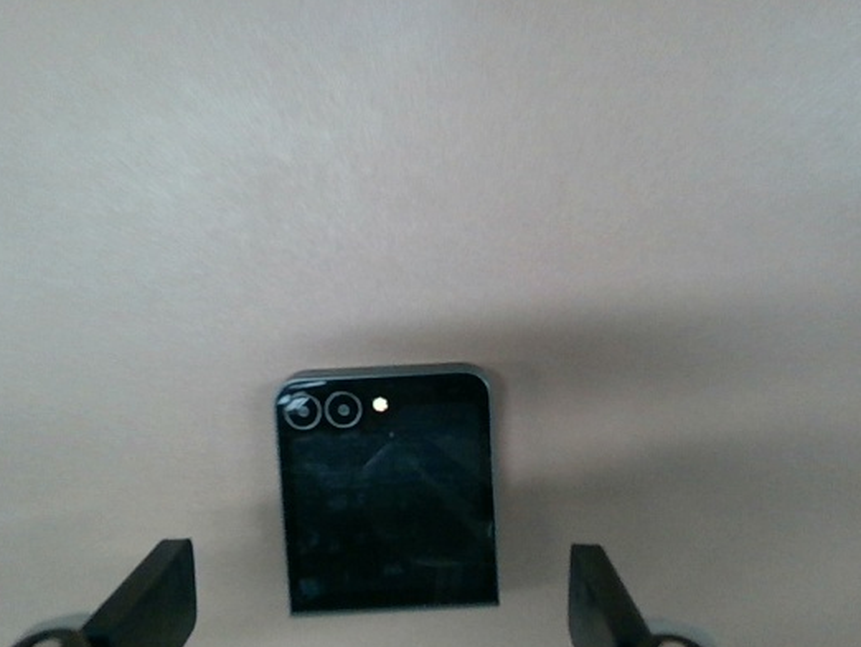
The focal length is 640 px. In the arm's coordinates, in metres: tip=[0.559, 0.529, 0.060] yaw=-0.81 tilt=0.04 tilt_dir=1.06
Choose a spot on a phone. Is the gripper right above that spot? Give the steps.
Phone: pixel (383, 444)
Where the gripper would land: (397, 499)
Gap right in the image ≈ -0.003 m
Gap up in the image ≈ 0.018 m
Image right, in the arm's axes = (cos(yaw), sin(yaw)) = (cos(-0.81), sin(-0.81)) = (0.689, -0.724)
Image up, in the arm's axes = (-sin(yaw), cos(yaw)) = (0.724, 0.689)
Move = gap right × image right + gap up × image up = -0.003 × (0.689, -0.724) + 0.018 × (0.724, 0.689) = (0.011, 0.015) m
Goal = tip + move = (0.559, 0.529) + (0.011, 0.015) = (0.570, 0.544) m
Distance to move = √(0.011² + 0.015²) = 0.019 m
Lined up (within 0.02 m)? 0.019 < 0.02, so yes
